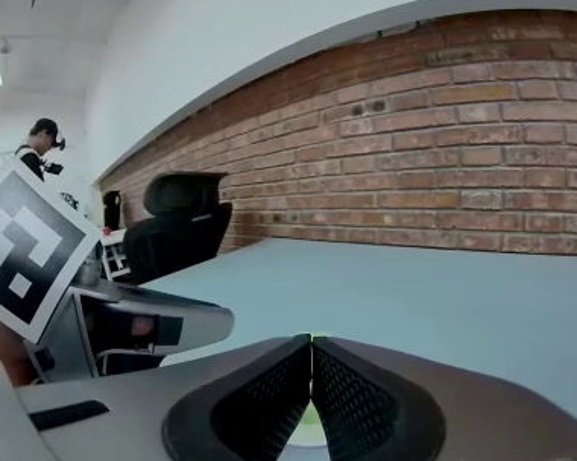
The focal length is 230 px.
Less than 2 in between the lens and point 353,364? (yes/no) No.
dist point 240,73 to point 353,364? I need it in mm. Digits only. 925
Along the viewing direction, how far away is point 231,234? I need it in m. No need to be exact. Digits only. 1.14
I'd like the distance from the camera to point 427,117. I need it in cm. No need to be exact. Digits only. 51
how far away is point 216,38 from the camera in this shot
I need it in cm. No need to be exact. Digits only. 75
